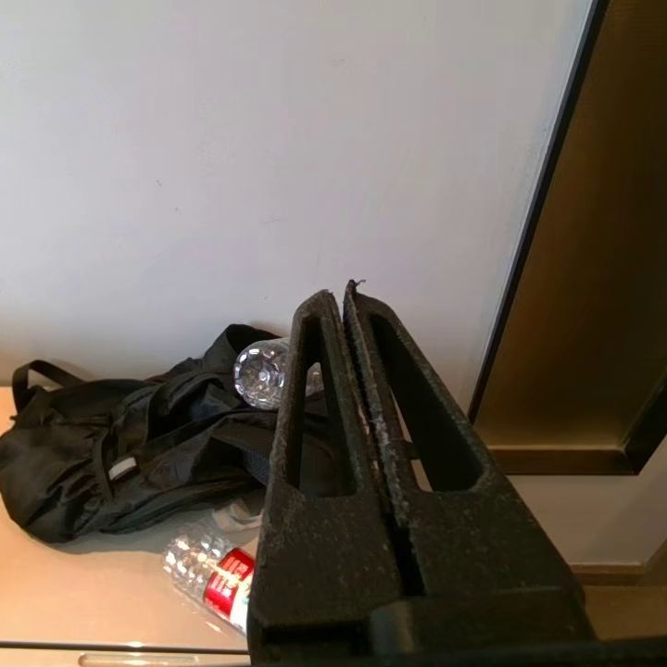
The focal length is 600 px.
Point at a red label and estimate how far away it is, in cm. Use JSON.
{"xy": [215, 594], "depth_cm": 62.5}
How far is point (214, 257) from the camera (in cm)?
73.8
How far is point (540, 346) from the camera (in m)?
0.888
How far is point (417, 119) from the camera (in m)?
0.607
